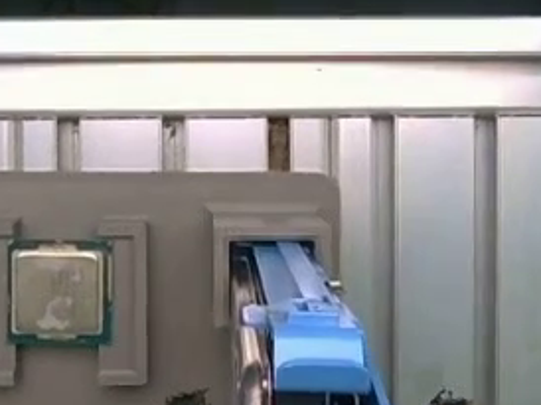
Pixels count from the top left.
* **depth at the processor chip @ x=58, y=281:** 10.8 in
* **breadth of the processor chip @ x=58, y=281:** 1.3 in
